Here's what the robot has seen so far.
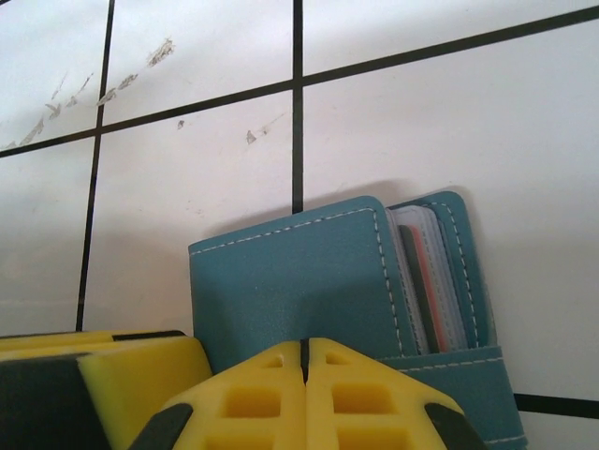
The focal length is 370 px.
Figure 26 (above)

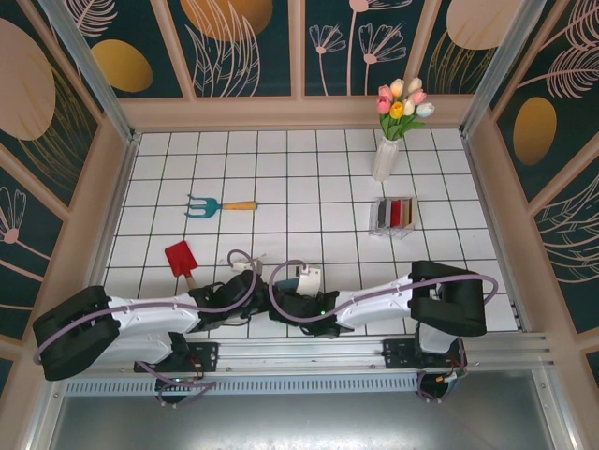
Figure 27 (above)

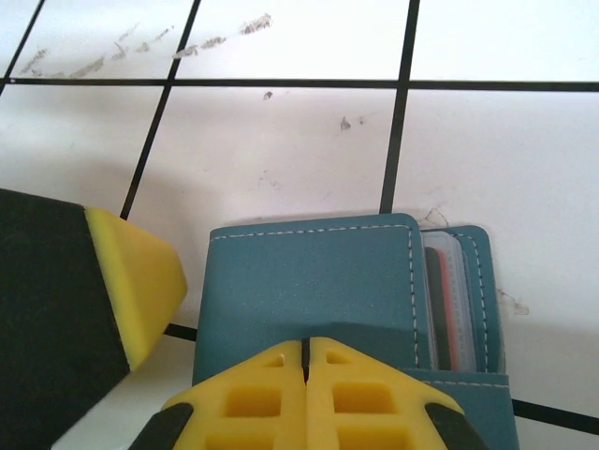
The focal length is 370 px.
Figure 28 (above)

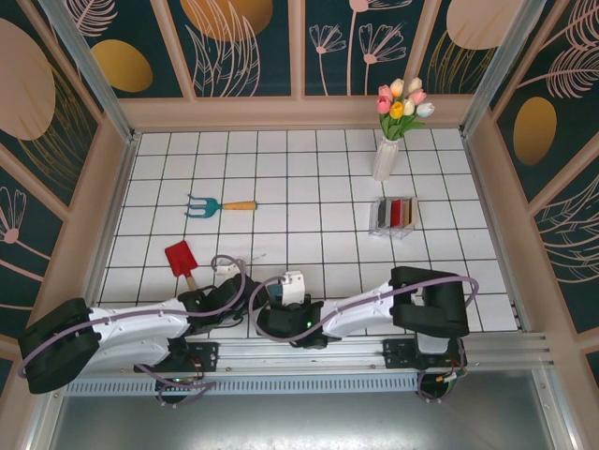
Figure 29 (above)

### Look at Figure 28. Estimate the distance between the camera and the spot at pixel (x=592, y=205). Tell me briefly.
Maybe 10.2 centimetres.

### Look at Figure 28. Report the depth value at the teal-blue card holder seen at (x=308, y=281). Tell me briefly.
Close to 9.4 centimetres.

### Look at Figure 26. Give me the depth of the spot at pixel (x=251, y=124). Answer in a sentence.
The spot at pixel (x=251, y=124) sits about 12.6 centimetres away.

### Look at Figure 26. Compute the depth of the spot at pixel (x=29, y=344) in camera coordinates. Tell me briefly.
9.5 centimetres.

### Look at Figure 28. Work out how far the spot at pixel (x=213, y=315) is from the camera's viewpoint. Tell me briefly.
Roughly 10.2 centimetres from the viewpoint.

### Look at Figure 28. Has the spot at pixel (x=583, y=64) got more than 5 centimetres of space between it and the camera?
Yes

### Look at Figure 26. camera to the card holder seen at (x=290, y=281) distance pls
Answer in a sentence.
I'd say 9.4 centimetres.

